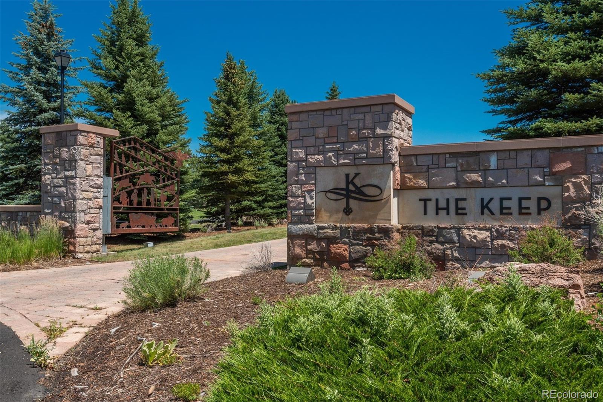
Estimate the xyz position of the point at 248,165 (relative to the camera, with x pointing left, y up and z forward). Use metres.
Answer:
(2.33, 1.57, 19.61)

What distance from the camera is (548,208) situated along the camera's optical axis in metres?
6.54

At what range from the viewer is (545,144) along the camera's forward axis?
649cm

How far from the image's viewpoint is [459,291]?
4.26 m

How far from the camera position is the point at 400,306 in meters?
3.96

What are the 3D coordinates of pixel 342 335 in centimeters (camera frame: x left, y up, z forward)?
(-31, -101, 334)

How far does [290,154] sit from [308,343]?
4902 millimetres

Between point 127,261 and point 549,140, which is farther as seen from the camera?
point 127,261

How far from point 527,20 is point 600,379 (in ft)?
46.9

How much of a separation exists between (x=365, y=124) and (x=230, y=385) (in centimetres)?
518

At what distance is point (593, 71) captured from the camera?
1184 centimetres

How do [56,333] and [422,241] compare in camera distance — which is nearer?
[56,333]

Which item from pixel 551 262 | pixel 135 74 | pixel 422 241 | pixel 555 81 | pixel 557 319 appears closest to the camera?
pixel 557 319

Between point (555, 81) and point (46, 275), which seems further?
point (555, 81)

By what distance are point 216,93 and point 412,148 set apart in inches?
599

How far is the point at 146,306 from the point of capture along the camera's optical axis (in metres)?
4.95

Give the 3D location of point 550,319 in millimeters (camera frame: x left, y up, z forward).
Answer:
(-1904, -904, 3424)

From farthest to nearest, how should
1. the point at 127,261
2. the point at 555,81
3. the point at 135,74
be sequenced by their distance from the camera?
the point at 135,74
the point at 555,81
the point at 127,261

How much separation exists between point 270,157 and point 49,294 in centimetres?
1977

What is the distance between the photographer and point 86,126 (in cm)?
1058

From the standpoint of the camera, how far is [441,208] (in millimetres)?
7152

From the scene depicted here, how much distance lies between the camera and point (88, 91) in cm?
1602

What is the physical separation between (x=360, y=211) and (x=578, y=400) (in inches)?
201
